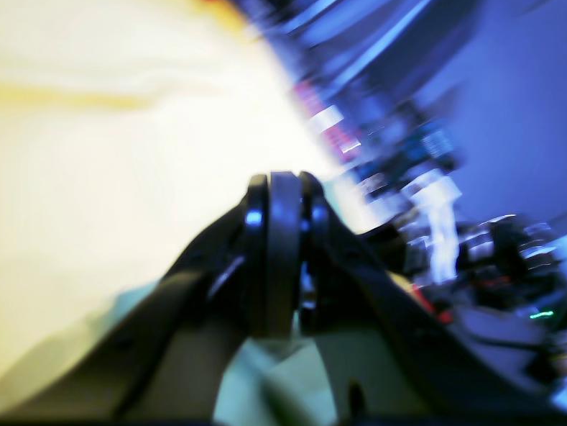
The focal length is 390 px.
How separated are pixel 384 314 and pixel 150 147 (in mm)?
236

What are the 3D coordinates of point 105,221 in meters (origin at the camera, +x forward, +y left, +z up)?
(0.201, 0.092, -0.005)

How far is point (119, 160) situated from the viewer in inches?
9.36

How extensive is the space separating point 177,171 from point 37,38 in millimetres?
113

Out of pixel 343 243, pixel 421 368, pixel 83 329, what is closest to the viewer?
pixel 421 368

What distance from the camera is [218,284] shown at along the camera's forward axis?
8.2 centimetres

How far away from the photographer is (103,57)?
10.90 inches

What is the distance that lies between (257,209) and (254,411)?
0.158m

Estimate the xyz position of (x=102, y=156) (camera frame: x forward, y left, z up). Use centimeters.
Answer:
(22.6, 10.5, 3.3)

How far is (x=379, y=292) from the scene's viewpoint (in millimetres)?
75

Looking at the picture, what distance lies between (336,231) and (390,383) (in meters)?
0.042

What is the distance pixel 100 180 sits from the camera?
0.215 metres

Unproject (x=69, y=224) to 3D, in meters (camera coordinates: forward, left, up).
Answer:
(0.182, 0.101, -0.005)

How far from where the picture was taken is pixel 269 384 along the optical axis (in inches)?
9.08

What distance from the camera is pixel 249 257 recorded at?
95mm

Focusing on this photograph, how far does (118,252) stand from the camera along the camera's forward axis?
197 mm

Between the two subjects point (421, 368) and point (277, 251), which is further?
point (277, 251)

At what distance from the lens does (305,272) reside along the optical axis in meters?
0.100

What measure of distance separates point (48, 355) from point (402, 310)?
13.5 centimetres

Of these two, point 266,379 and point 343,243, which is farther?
point 266,379

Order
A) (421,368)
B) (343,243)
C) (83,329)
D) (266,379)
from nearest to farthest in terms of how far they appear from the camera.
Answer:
(421,368)
(343,243)
(83,329)
(266,379)

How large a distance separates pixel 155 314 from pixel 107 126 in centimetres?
20.9

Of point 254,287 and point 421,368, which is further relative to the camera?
point 254,287
